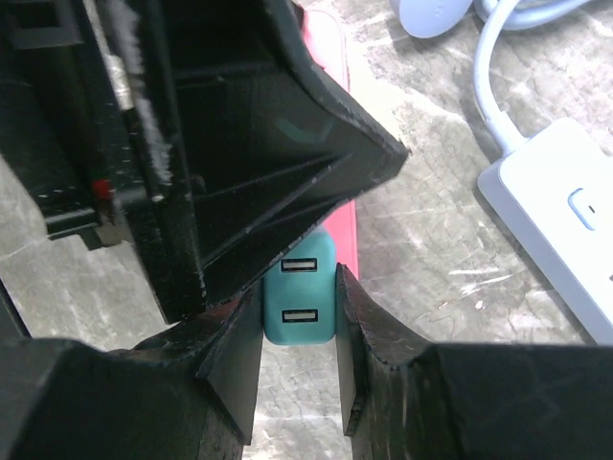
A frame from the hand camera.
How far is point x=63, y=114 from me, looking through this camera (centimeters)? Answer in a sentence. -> Point x=63, y=114 appears at a camera distance of 6.9 cm.
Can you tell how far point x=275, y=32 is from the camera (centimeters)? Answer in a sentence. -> The distance from the camera to point x=275, y=32 comes out to 5.5 cm.
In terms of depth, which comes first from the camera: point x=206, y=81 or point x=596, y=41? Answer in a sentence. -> Depth-wise, of point x=206, y=81 and point x=596, y=41, the nearer is point x=206, y=81.
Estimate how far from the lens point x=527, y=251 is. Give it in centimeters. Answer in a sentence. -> The estimated depth of point x=527, y=251 from the camera is 18.1 cm.
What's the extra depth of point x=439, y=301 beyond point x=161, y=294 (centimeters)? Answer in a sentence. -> Along the optical axis, point x=439, y=301 is offset behind point x=161, y=294 by 12.1 cm.
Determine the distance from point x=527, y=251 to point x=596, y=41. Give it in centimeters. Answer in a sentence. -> The real-world distance between point x=527, y=251 and point x=596, y=41 is approximately 10.8 cm.
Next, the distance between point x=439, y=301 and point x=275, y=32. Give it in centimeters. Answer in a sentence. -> The Euclidean distance from point x=439, y=301 to point x=275, y=32 measures 17.7 cm.
